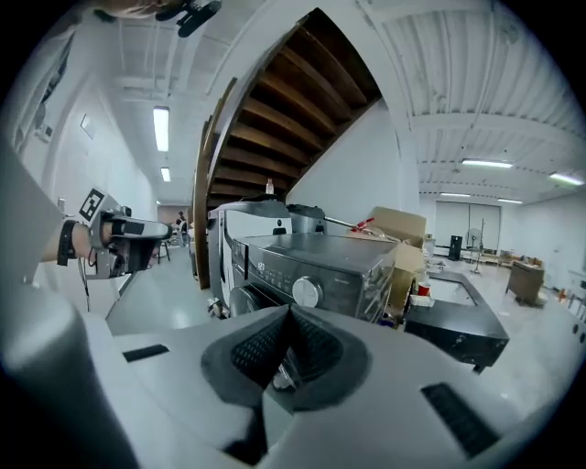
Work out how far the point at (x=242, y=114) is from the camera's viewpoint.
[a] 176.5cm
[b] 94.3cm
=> b
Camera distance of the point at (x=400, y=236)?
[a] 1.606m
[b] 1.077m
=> b
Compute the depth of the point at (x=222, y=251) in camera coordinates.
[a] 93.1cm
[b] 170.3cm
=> a
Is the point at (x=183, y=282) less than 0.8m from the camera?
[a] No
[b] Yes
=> a
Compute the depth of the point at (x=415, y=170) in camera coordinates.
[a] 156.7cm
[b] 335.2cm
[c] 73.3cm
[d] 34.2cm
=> a
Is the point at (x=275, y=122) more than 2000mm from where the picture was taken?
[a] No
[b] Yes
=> a
